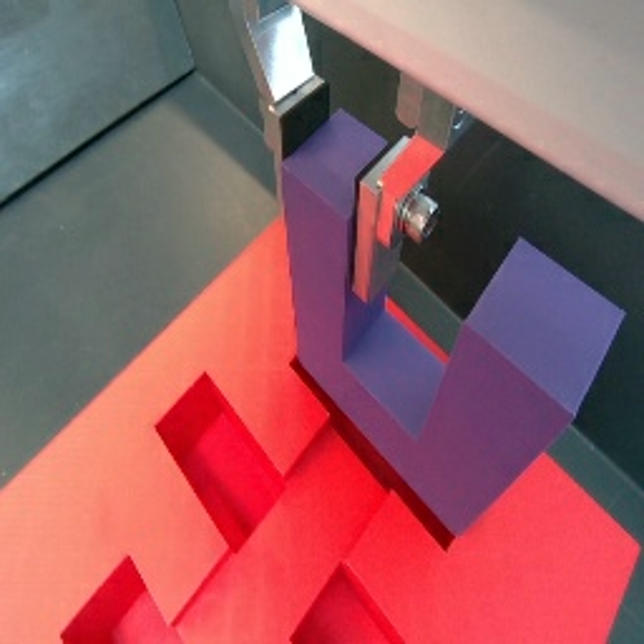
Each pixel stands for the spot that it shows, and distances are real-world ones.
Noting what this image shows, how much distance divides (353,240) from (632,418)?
0.21 m

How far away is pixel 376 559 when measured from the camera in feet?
0.58

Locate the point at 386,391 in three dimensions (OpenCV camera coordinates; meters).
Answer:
(0.031, 0.023, 0.170)

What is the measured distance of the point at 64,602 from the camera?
170 mm

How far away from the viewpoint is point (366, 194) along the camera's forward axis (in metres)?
0.11

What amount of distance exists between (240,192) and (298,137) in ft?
0.71

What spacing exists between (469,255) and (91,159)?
0.33m

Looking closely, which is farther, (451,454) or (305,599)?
(305,599)

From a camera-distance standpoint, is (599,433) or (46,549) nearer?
(46,549)

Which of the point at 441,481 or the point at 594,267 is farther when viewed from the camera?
the point at 594,267

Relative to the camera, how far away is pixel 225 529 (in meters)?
0.23

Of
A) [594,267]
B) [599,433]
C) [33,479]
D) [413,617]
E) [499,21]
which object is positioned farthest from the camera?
[599,433]

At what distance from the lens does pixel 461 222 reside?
264 mm

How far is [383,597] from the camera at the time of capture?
170mm

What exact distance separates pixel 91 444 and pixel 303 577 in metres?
0.12

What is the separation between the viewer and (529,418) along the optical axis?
0.344ft

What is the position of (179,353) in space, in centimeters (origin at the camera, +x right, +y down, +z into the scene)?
(-7.5, 1.3, 21.9)

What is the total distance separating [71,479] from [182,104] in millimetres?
294

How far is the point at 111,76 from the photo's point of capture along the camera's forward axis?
0.37 metres

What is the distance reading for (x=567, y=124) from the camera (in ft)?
0.20

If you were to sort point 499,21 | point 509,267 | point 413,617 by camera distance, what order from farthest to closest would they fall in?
point 413,617 → point 509,267 → point 499,21

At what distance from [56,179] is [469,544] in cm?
38.5

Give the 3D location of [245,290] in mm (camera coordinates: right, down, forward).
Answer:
(-42, -14, 236)
